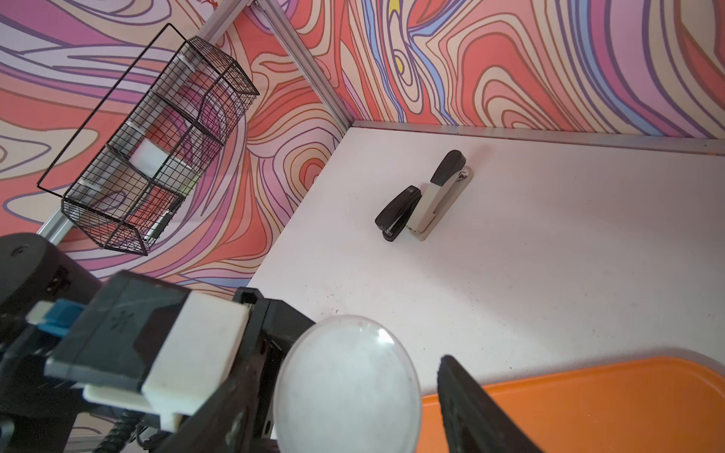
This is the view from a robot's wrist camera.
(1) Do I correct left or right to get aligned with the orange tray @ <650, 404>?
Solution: Right, as far as I can tell.
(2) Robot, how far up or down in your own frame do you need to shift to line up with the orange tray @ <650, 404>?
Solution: Nudge it 16.0 cm down.
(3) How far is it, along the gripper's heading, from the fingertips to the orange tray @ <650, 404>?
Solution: Approximately 8.4 cm.
